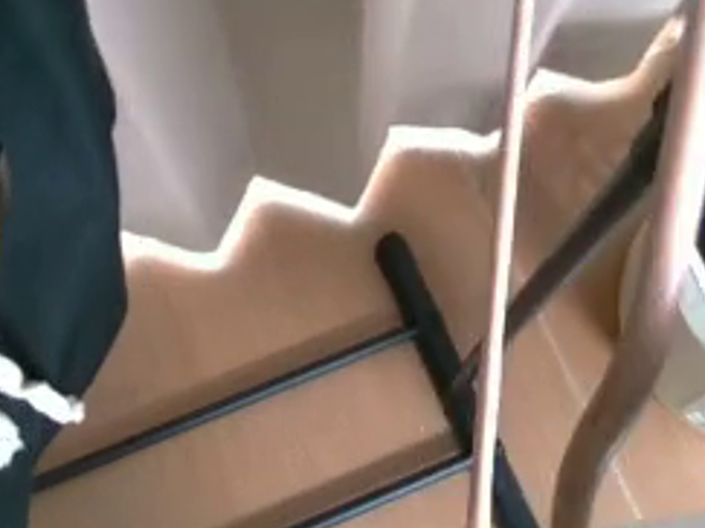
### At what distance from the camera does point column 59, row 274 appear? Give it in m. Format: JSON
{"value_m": 0.38}

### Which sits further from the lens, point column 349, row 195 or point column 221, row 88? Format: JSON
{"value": "point column 349, row 195"}

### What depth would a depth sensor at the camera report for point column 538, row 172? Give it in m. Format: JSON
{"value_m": 1.30}

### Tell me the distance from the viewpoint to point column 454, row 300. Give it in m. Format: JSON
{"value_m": 1.26}

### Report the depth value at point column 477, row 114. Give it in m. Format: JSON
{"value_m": 1.24}

